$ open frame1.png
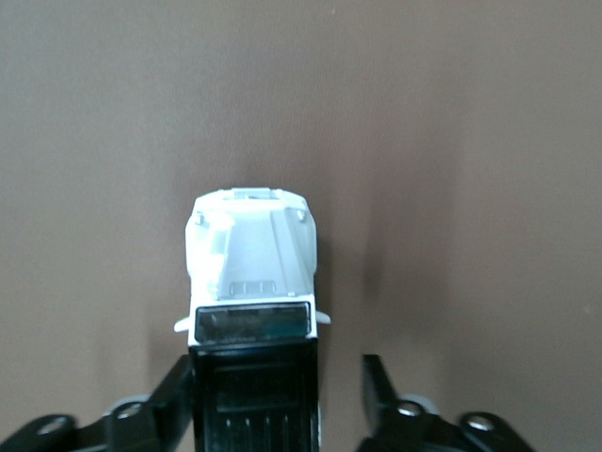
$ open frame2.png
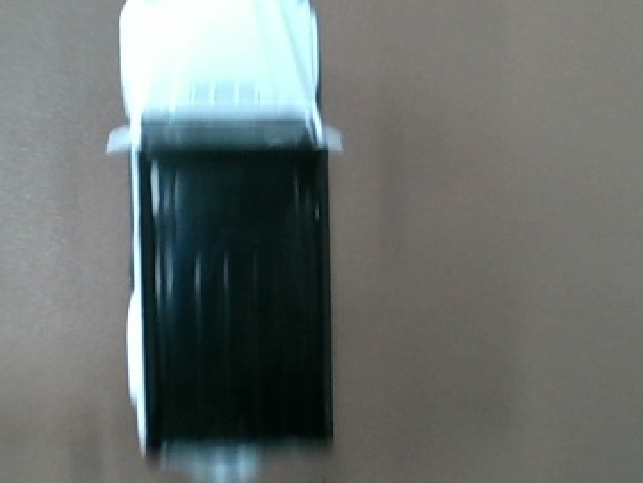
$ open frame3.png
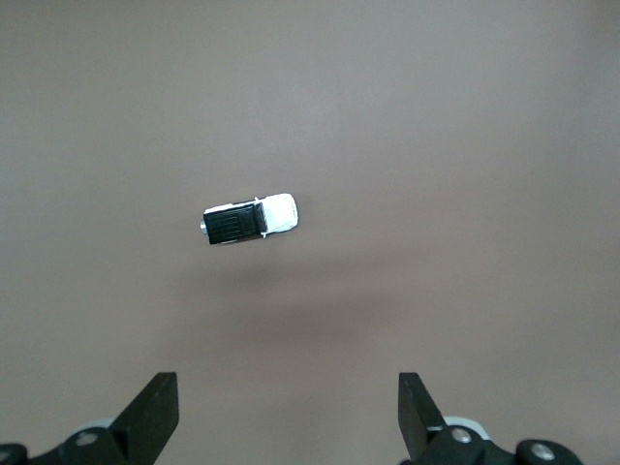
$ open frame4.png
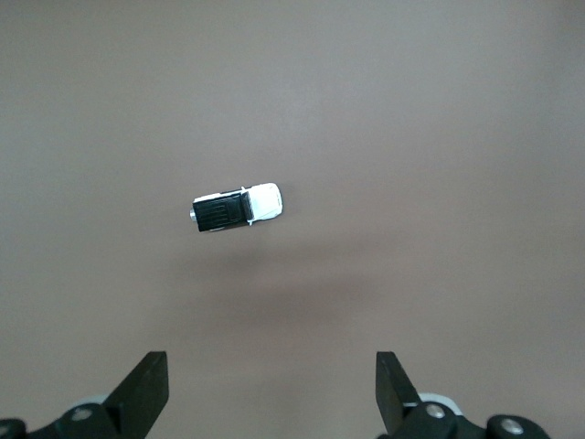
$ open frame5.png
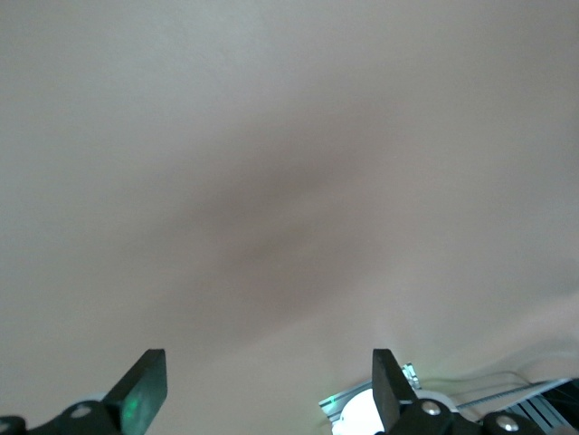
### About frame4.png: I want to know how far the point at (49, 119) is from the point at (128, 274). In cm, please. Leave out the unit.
25.8

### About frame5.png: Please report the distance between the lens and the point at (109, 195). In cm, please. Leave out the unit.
46.0

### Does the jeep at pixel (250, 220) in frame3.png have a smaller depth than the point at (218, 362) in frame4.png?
Yes

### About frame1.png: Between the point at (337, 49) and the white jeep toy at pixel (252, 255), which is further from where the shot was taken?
point at (337, 49)

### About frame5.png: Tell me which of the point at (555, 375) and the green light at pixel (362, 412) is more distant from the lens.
point at (555, 375)

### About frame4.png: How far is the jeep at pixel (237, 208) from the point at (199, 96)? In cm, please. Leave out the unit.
17.6

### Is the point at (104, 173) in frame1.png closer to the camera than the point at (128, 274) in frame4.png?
Yes

